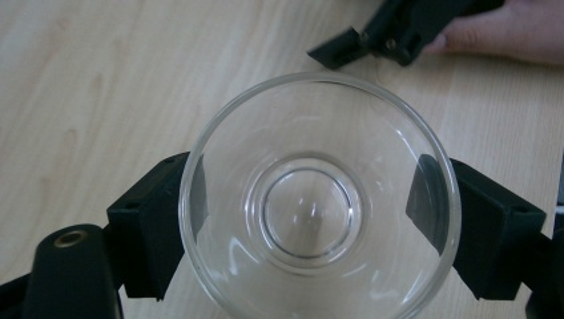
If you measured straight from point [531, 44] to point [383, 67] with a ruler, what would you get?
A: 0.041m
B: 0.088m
B
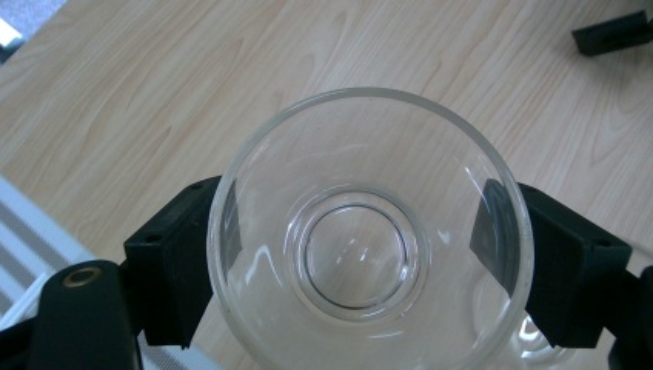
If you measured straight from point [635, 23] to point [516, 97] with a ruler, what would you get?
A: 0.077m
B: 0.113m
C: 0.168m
A
